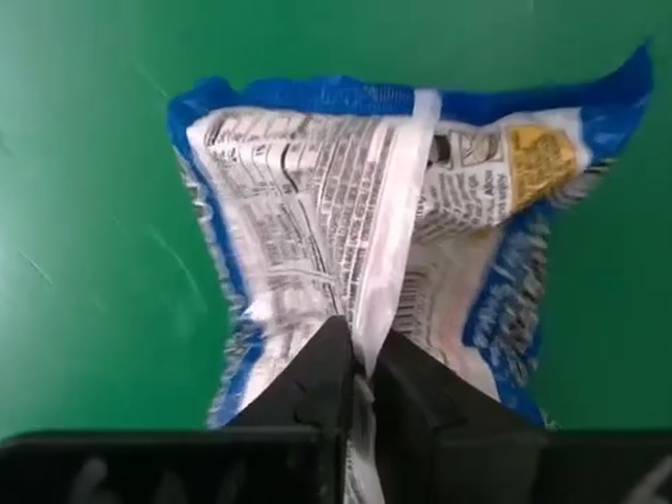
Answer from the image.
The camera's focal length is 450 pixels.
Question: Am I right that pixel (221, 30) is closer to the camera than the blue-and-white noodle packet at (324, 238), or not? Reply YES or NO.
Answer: NO

